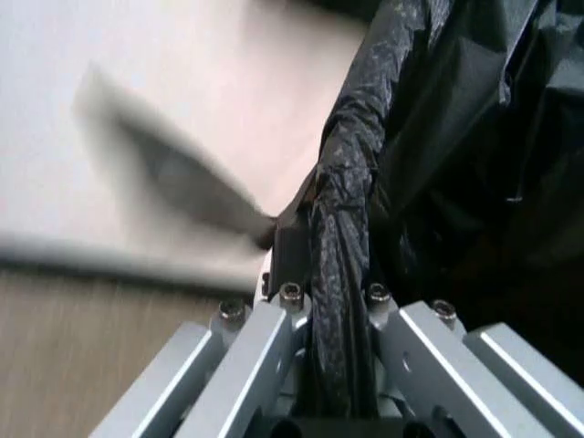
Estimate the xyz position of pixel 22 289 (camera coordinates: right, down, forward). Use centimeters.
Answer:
(-39.3, 7.2, 42.9)

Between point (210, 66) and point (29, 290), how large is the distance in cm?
37.0

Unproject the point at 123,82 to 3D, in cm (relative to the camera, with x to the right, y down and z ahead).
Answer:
(-19.3, -12.3, 33.9)

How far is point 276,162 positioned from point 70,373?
1.199 ft

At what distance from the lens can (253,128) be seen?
393 mm

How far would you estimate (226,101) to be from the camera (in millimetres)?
372

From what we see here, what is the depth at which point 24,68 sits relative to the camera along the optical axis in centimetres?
31.5

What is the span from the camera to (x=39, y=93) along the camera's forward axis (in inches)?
12.90

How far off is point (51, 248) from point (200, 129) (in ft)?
0.825

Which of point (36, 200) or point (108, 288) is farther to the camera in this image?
point (108, 288)

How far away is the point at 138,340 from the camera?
1.552 ft

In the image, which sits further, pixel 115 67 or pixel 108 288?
pixel 108 288

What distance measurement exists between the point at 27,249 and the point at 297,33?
1.398 ft

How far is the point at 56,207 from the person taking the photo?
1.268ft

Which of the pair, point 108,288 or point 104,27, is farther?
point 108,288

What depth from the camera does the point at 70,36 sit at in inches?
12.24

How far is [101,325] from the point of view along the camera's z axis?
0.469m
